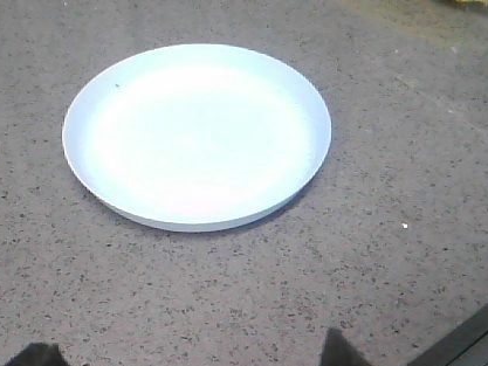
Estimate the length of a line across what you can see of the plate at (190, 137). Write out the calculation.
Physical size: about 18.1 cm
Edges: (62, 137), (330, 137)
Size in pixels = 330 - 62 = 268 px
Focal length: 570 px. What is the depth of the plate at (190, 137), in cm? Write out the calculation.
Depth = focal length * physical size / size in pixels = 570 * 18.1 / 268 = 38.5 cm
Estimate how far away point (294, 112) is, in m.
0.414
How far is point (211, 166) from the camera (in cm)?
39.1
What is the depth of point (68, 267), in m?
0.348
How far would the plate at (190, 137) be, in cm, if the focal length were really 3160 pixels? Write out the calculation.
Depth = focal length * physical size / size in pixels = 3160 * 18.1 / 268 = 213.4 cm
